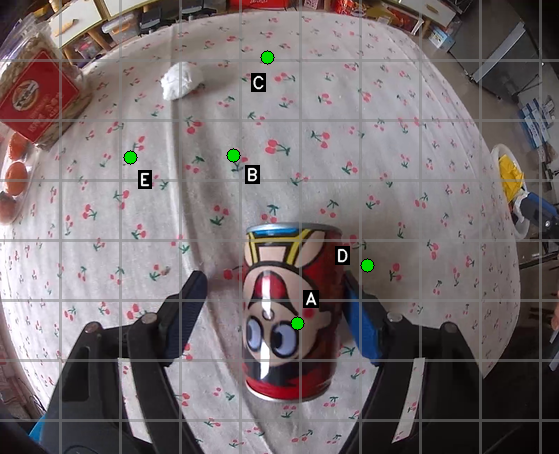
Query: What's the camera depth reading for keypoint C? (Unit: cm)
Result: about 16.5 centimeters
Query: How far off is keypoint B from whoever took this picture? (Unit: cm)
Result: about 14.3 centimeters
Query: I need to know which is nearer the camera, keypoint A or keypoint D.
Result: keypoint A
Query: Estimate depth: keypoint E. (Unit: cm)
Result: about 13.4 centimeters
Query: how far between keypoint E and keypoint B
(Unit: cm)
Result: about 8.1 centimeters
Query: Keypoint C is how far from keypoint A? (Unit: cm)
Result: about 21.8 centimeters
